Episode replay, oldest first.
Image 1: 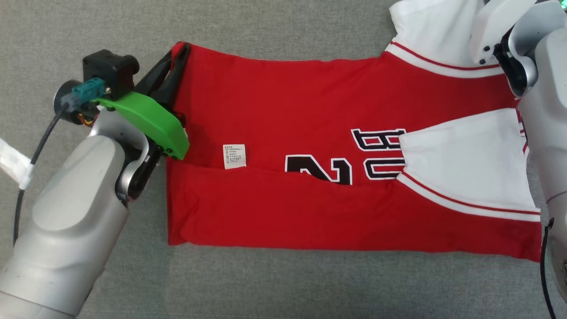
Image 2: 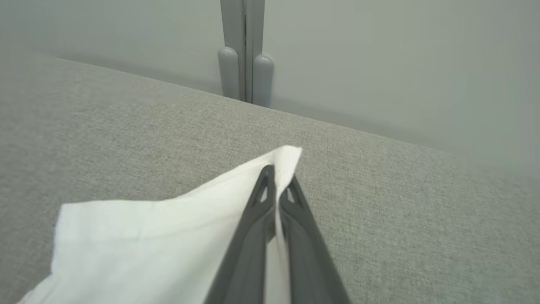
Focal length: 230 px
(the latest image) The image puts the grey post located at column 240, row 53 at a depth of 464 mm.
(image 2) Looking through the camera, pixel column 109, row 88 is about 209 mm away.
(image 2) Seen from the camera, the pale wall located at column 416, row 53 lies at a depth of 383 mm.
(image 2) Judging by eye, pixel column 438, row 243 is 151 mm from the camera.
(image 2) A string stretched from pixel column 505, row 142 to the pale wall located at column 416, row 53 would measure 301 mm.
